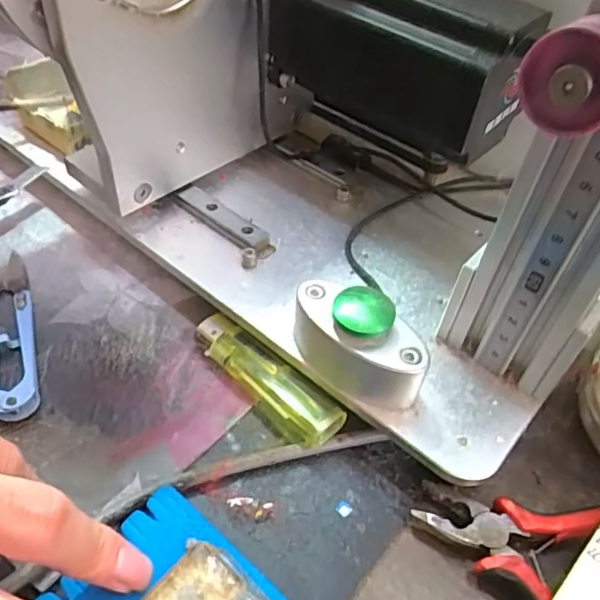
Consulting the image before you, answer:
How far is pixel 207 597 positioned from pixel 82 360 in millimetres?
120

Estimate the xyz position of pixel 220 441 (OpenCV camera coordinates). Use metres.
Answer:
(-0.032, 0.057, 0.224)

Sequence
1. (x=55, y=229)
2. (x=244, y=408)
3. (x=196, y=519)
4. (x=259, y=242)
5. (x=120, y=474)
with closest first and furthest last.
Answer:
(x=196, y=519) → (x=120, y=474) → (x=244, y=408) → (x=259, y=242) → (x=55, y=229)

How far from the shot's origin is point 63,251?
292 mm

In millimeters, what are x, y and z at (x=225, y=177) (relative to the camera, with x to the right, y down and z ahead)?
(-41, -68, 309)

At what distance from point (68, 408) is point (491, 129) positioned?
219mm

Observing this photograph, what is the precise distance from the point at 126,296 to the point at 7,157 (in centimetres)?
14.2

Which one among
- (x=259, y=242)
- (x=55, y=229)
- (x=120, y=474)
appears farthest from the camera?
(x=55, y=229)

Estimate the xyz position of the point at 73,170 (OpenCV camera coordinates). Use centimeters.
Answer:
(-11.2, -6.4, 27.5)

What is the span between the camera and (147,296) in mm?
274

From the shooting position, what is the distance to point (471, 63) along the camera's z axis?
0.21 m

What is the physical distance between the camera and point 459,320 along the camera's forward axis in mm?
230

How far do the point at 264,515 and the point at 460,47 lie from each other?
19.5cm

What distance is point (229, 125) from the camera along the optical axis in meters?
0.30

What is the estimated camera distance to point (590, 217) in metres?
0.17

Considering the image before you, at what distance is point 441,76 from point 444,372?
0.12 m

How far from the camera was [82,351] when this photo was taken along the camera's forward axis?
248mm

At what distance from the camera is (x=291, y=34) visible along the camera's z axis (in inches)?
10.48

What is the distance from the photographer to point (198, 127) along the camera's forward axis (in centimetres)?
30.1

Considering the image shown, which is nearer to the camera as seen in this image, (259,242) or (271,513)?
(271,513)

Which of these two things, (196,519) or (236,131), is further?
(236,131)

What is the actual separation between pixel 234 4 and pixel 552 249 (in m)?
0.18

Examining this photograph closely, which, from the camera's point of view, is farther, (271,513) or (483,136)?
(483,136)
